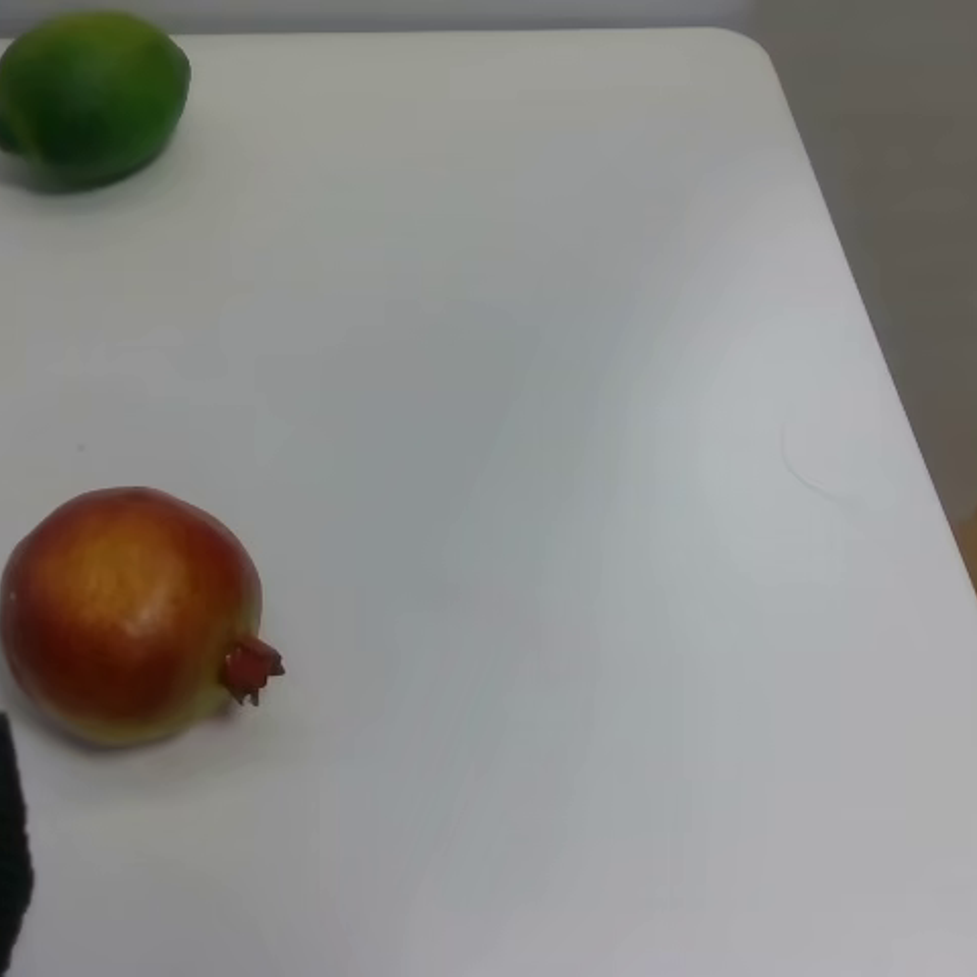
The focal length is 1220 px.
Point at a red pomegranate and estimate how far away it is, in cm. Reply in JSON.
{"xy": [131, 611], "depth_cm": 33.8}
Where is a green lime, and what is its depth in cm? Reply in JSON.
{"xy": [88, 96], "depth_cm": 50.3}
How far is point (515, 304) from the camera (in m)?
0.505
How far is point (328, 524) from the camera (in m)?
0.434
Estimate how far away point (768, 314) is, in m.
0.495
